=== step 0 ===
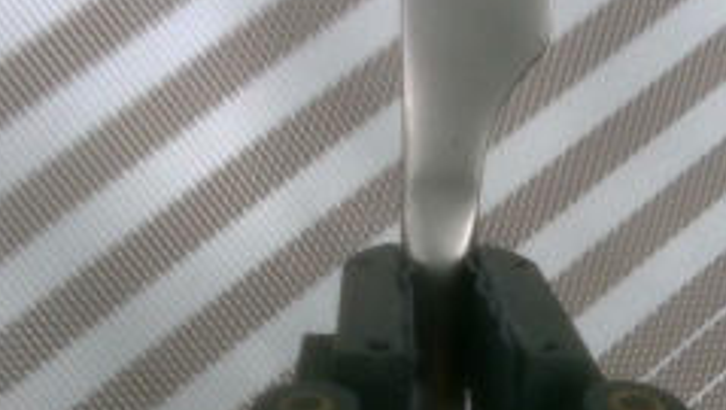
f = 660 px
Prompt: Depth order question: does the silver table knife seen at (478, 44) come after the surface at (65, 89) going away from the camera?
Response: no

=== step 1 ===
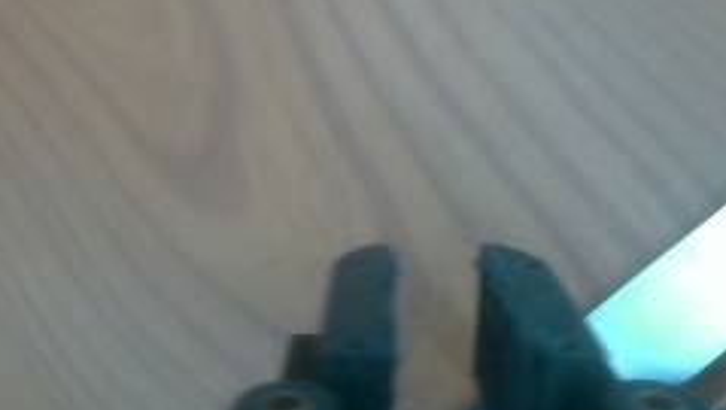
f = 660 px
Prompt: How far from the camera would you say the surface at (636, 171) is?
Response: 13.1 centimetres

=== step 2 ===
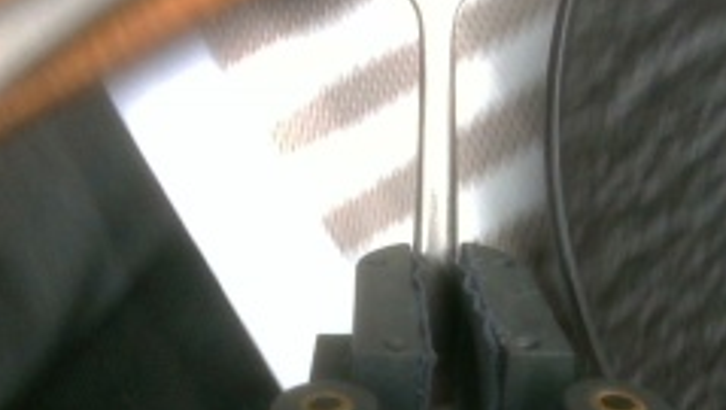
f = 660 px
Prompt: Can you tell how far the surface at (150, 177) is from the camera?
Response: 14.2 centimetres

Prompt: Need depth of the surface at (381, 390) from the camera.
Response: 7.2 centimetres

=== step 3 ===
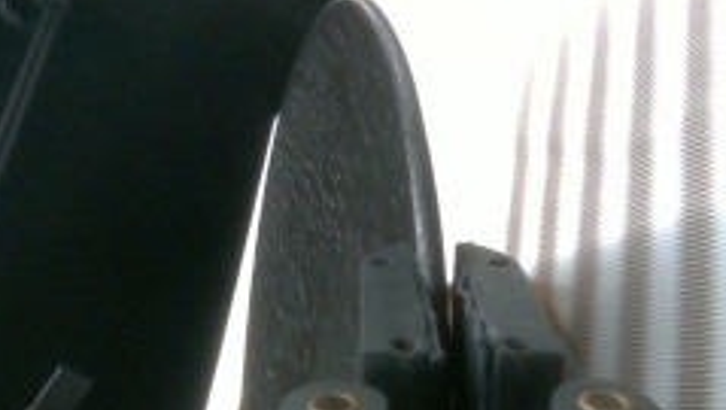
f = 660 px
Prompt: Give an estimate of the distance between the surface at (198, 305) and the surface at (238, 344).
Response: 83.0 centimetres

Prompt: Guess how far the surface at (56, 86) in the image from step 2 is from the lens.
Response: 13.4 centimetres

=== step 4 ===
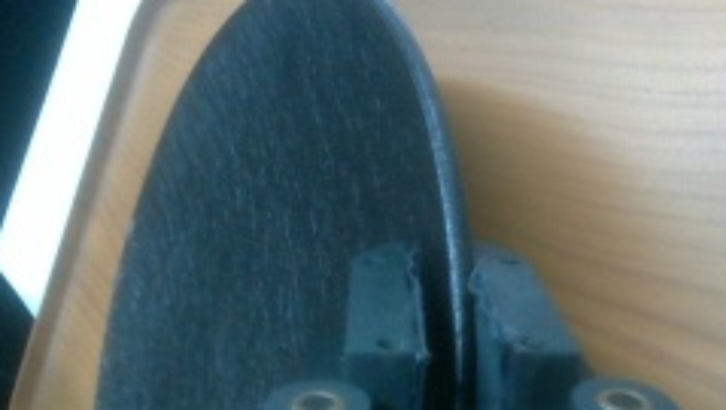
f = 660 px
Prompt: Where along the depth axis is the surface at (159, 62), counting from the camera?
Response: 32.8 centimetres

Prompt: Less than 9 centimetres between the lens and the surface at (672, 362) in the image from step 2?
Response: no

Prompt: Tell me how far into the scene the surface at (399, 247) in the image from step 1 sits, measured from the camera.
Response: 13.5 centimetres

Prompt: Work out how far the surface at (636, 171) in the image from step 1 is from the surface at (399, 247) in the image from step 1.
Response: 5.0 centimetres

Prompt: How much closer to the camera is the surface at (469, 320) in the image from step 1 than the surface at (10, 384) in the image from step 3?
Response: 116.0 centimetres

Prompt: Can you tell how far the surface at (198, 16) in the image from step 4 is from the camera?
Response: 30.7 centimetres

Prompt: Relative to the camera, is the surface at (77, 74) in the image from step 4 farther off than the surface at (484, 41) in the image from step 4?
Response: yes

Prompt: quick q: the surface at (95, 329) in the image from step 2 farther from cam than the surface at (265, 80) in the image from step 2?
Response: yes

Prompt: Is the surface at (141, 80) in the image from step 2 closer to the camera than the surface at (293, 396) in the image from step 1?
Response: no

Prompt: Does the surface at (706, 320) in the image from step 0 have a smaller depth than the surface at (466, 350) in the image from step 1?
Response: no

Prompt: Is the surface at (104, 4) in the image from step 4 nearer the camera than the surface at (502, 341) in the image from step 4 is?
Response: no

